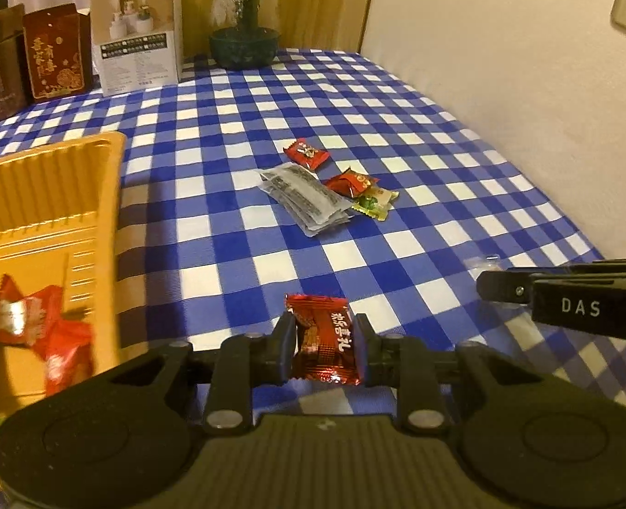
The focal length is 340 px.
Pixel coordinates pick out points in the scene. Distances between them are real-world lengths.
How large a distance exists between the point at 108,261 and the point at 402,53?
628 mm

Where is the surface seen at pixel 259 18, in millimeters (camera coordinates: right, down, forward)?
(-92, -386, 463)

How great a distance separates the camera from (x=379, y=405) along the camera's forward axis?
186mm

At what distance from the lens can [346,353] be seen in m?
0.141

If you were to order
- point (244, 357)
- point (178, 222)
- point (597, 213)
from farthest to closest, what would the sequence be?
point (597, 213), point (178, 222), point (244, 357)

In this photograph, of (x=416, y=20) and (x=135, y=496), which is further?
(x=416, y=20)

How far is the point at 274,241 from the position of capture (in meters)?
0.268

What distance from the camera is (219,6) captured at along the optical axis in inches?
17.20

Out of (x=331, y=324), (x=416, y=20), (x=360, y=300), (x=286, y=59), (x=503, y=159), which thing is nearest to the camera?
(x=331, y=324)

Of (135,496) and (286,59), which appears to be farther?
(286,59)

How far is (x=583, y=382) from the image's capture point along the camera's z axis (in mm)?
194

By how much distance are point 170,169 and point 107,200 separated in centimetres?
13.6

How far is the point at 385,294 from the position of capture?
0.799ft

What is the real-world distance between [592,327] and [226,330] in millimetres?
199

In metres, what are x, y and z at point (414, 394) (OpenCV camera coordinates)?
(0.022, 0.032, 0.070)

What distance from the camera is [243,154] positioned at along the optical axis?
349 mm

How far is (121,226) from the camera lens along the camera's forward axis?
0.261 metres

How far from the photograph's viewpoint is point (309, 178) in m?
0.293

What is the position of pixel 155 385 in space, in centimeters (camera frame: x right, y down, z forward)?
(-3.7, 3.1, 7.1)

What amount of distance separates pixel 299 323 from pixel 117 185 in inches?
6.36

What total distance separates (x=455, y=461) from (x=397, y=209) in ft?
0.915

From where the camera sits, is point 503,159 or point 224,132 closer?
point 224,132

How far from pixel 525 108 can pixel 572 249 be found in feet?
0.661
